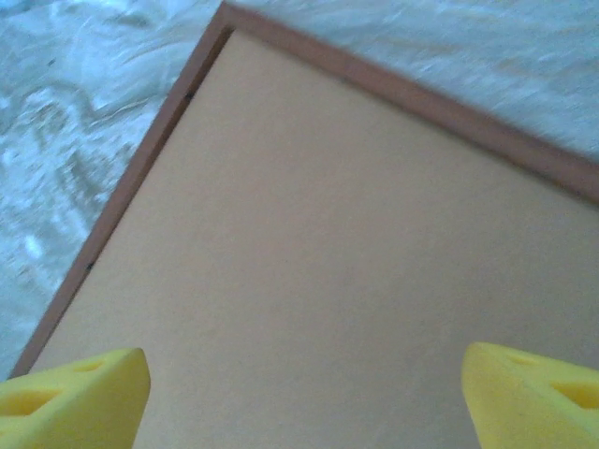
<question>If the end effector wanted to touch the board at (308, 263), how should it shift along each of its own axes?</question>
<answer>Right by 0.004m / down by 0.042m / forward by 0.118m.</answer>
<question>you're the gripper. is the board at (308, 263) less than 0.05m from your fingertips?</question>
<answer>No.</answer>
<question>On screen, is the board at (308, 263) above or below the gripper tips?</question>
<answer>Above.</answer>
